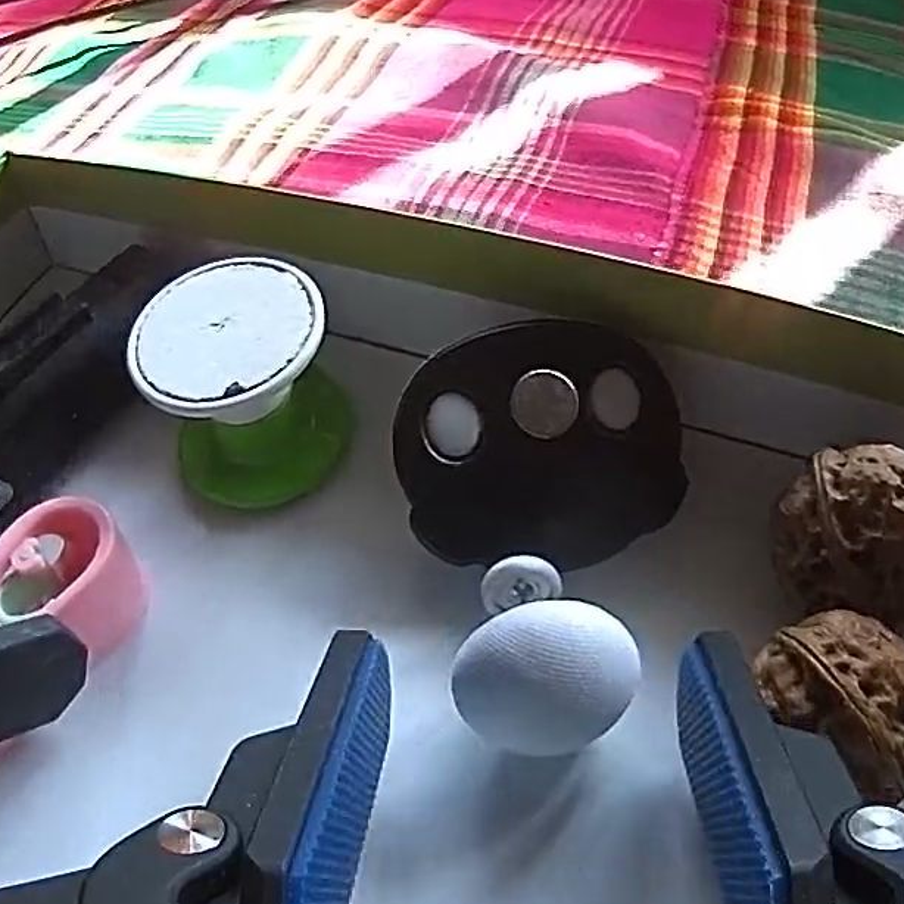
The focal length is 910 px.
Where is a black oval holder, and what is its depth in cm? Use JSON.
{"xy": [592, 488], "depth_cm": 13.6}
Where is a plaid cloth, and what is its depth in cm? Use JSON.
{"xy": [797, 103], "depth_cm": 24.6}
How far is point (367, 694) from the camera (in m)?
0.107
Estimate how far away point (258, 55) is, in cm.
26.9
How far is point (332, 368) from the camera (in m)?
0.175
